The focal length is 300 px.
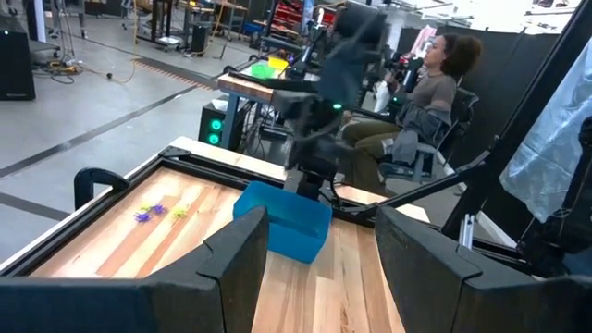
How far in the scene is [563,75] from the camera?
54.4cm

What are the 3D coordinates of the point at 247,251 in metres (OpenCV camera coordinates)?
(-0.013, 0.021, 0.075)

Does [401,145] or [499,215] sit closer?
[401,145]

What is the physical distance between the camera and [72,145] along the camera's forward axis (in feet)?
7.193

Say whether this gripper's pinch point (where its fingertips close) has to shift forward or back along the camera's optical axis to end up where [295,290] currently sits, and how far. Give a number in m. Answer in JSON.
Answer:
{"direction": "forward", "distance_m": 0.400}

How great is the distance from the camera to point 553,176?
6.939 ft

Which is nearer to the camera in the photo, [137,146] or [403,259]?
[403,259]

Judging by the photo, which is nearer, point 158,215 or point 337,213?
point 158,215

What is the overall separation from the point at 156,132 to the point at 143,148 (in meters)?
0.325

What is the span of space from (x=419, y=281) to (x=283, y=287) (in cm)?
47.0

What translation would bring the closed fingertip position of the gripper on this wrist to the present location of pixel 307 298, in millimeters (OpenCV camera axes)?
(6, 199, 394)

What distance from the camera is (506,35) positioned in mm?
3215

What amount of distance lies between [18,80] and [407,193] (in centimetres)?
330.9

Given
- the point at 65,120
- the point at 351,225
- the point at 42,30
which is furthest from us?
the point at 42,30

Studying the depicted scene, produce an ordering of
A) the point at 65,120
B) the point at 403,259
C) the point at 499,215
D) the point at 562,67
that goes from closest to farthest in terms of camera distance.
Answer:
the point at 403,259
the point at 562,67
the point at 65,120
the point at 499,215

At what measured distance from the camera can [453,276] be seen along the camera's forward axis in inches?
2.42

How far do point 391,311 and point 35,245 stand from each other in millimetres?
575

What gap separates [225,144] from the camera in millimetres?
2005

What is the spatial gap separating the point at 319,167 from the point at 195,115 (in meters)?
2.934

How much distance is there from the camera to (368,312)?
511mm

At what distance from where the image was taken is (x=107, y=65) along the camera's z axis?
12.834 feet

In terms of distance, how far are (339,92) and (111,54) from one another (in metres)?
5.106

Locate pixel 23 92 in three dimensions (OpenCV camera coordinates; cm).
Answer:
(-238.5, -66.9, 258.0)

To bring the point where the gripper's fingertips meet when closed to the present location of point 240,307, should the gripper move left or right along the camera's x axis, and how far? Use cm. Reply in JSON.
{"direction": "left", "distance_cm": 2.4}

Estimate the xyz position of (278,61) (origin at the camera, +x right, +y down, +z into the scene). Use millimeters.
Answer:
(-143, -811, 2258)

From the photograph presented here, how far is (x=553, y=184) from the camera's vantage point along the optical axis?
210.1cm

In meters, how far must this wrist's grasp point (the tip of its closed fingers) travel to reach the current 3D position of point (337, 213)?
0.637
